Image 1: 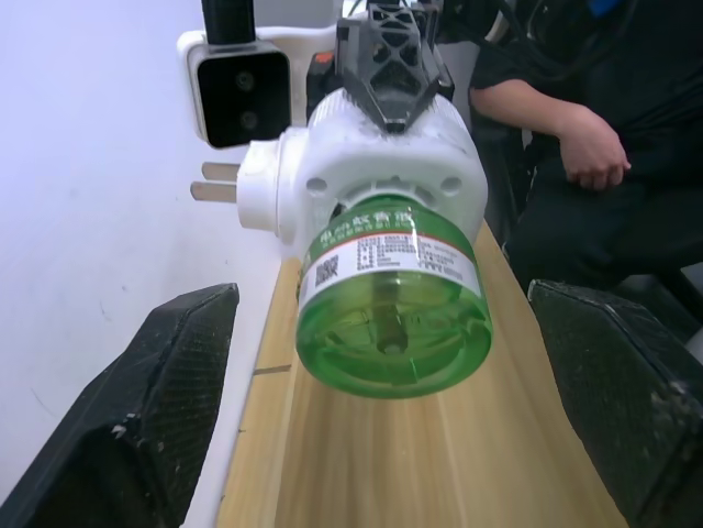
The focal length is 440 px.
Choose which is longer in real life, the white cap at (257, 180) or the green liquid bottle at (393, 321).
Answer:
the green liquid bottle
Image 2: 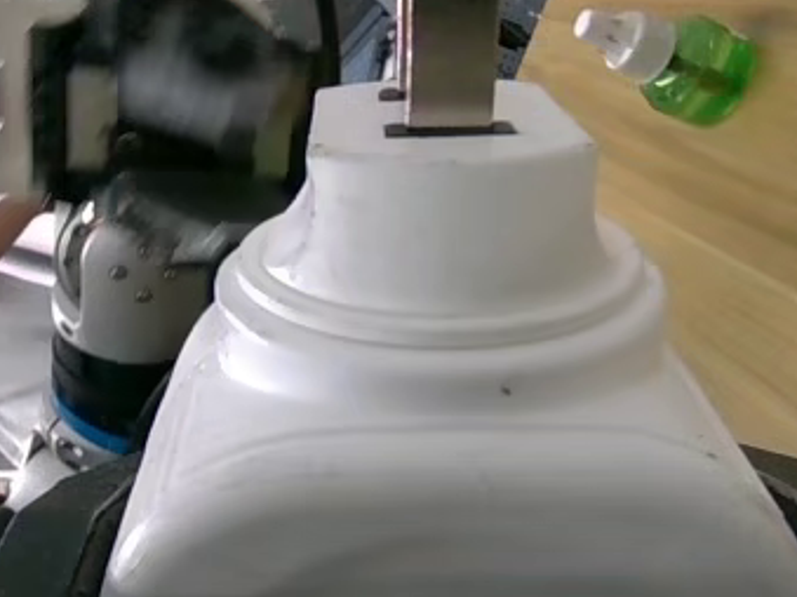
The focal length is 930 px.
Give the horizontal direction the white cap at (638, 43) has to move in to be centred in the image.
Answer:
left
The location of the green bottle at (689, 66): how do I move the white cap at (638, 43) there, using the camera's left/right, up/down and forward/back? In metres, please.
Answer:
0.024 m to the right, 0.011 m down, 0.000 m back
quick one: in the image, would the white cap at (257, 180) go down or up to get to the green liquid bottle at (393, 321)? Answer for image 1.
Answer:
down
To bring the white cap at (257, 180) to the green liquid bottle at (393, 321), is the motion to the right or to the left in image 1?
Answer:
right
